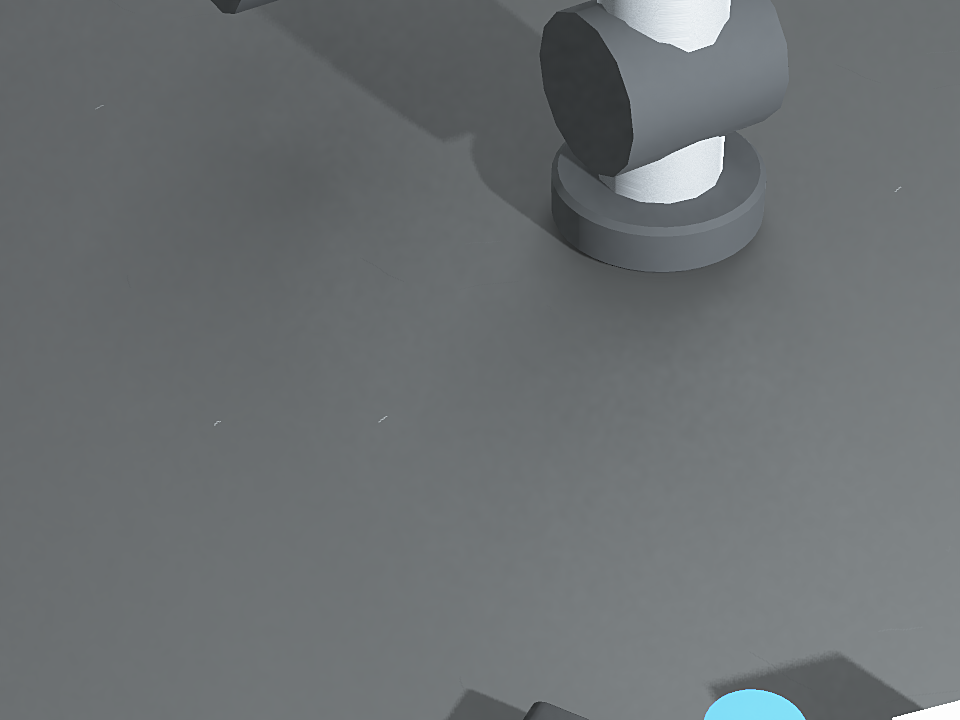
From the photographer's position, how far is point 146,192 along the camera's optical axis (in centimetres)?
127.3

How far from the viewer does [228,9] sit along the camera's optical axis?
126.8 centimetres

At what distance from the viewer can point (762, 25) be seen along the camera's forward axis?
1.142 m

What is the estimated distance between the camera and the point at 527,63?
137.8cm

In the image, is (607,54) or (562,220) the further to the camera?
(562,220)

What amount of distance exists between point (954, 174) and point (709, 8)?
246 millimetres

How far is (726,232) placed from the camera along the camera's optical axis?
3.888ft

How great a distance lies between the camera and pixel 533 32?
1.409 meters

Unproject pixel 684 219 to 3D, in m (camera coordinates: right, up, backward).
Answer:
(0.123, 0.085, -1.178)

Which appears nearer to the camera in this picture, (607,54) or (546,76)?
(607,54)

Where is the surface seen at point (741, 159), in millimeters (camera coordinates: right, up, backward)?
(163, 125, -1223)

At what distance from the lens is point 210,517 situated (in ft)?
3.439

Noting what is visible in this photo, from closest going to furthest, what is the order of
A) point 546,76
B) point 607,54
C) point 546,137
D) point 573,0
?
point 607,54 → point 546,76 → point 546,137 → point 573,0

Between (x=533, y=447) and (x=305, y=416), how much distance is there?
13.1cm

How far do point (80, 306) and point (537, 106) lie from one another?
349 millimetres

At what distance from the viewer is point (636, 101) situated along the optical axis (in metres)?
1.110

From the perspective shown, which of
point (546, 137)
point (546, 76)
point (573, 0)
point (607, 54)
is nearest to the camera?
point (607, 54)

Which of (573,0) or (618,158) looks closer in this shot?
(618,158)

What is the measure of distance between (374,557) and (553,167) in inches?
12.58

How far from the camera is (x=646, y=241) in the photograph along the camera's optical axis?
1176 millimetres

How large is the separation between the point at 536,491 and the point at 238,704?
0.205 m

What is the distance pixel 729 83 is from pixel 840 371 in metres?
0.179

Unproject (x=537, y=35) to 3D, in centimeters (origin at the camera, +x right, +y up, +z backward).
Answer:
(4.1, 23.3, -140.5)
